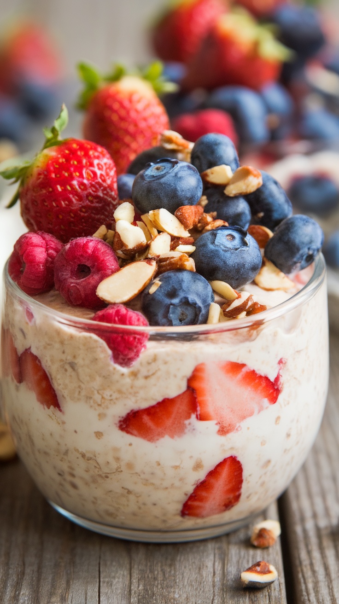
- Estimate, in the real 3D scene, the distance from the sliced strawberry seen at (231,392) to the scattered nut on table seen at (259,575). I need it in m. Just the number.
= 0.055
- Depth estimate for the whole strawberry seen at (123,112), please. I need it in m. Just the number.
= 0.349
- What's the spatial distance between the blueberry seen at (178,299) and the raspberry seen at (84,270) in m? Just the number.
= 0.029
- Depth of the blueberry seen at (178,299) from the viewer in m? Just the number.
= 0.247
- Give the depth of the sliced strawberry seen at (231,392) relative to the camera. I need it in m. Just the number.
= 0.250
